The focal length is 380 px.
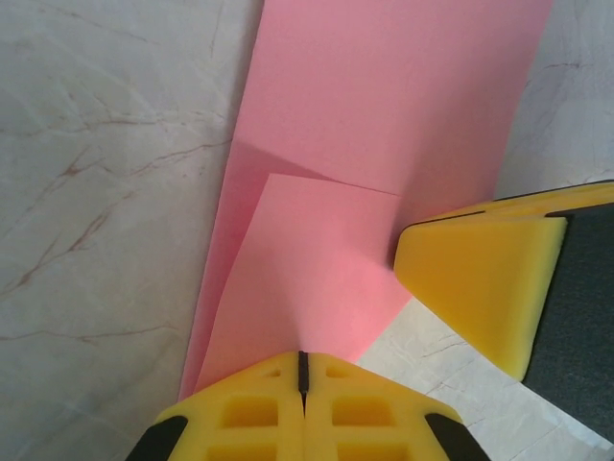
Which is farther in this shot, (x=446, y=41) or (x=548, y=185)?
(x=548, y=185)

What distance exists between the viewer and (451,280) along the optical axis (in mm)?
88

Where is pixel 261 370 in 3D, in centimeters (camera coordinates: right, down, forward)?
(-0.9, 2.9, 8.0)

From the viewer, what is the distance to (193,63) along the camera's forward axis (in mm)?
66

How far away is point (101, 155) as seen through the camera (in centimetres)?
6.1

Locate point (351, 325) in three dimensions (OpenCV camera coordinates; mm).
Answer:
(13, 25, 101)

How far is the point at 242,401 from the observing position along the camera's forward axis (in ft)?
0.232

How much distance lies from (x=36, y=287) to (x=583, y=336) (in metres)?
0.097

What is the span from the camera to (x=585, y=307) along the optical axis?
0.228 feet

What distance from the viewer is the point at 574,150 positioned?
15.6 cm

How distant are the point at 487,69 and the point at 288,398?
0.353 ft

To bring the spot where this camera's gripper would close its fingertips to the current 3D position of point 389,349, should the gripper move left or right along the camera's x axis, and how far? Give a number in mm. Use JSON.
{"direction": "right", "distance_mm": 26}

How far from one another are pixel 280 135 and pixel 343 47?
0.082ft

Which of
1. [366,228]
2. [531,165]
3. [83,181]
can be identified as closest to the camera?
[83,181]

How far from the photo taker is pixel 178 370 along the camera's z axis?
77 mm

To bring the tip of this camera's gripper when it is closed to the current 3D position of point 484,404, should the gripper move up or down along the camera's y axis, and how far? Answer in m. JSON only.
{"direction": "down", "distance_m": 0.039}

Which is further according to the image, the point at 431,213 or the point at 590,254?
the point at 431,213

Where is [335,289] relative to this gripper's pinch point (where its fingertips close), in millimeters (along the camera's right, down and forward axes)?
(8, -21, 2)

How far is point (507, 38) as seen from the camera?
4.53 inches

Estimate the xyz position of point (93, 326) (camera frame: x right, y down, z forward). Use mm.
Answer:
(-37, 17, 66)

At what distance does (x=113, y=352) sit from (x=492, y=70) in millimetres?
126

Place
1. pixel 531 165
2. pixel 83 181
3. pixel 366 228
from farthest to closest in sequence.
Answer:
pixel 531 165, pixel 366 228, pixel 83 181

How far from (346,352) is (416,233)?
0.123 ft

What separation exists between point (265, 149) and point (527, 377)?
0.233ft

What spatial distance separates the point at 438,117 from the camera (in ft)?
0.344

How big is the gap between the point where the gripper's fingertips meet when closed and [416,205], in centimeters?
5.5

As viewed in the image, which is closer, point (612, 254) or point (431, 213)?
point (612, 254)
